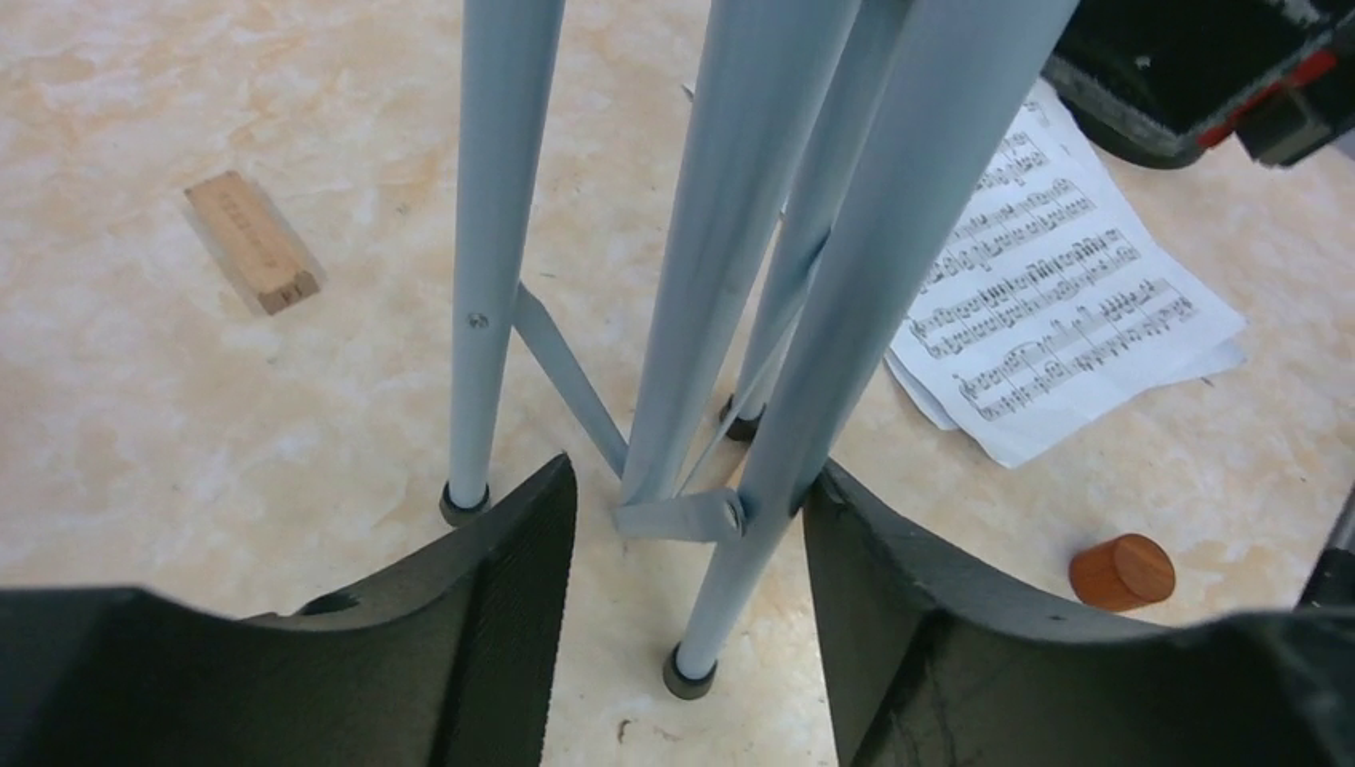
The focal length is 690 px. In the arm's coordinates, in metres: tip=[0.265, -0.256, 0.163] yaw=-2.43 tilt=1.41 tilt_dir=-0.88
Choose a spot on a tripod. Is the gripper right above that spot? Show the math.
Tripod: pixel (727, 318)
Spot straight below the gripper: (676, 509)
Gap right in the image ≈ 0.002 m
Gap up in the image ≈ 0.015 m
Image right, in the arm's axes = (cos(yaw), sin(yaw)) = (cos(-2.43), sin(-2.43)) = (-0.757, -0.653)
Image up, in the arm's axes = (-sin(yaw), cos(yaw)) = (0.653, -0.757)
Move = gap right × image right + gap up × image up = 0.002 × (-0.757, -0.653) + 0.015 × (0.653, -0.757) = (0.008, -0.013) m
New position = tip + move = (0.265, -0.256) + (0.008, -0.013) = (0.273, -0.269) m
Distance to move = √(0.008² + (-0.013)²) = 0.015 m
Lined up (within 0.02 m)? 0.015 < 0.02, so yes
